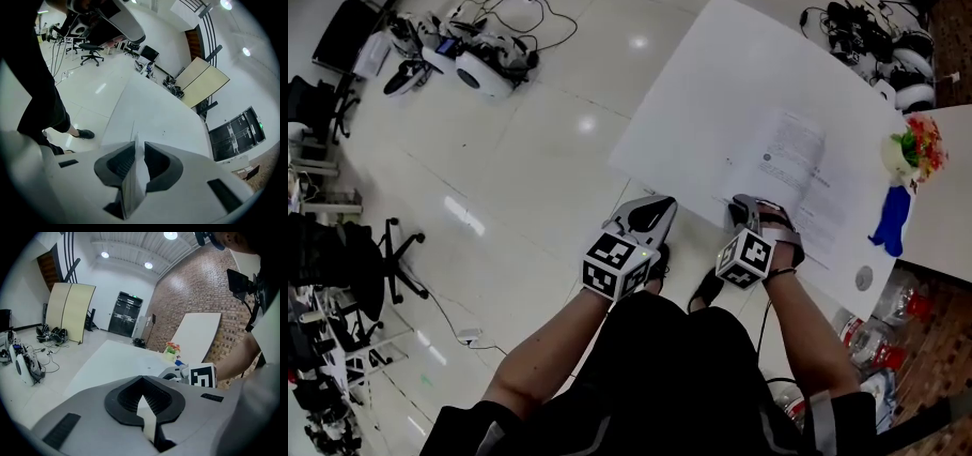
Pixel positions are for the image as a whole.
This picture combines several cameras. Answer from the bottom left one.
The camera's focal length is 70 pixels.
Prompt: Give me the depth of the flowers at x=172, y=348. (in m)
Response: ~0.65 m

Prompt: In this picture, how far from the camera is the spot at pixel x=143, y=317? (in m)
Response: ~4.35 m

Prompt: Is the spot at pixel x=161, y=357 nearer than 1 m to the camera or not? Answer yes or no.
Response: Yes

Prompt: Tell me how much more distant the spot at pixel x=119, y=296 is than the table at x=109, y=363. (in m)
Response: ~3.97 m

Prompt: What's the range from the camera to the spot at pixel x=143, y=345? (in m)
Response: ~3.68 m

Prompt: How far apart, point to point, are the flowers at x=172, y=348 and the table at x=109, y=363? (in m)
Response: ~0.59 m

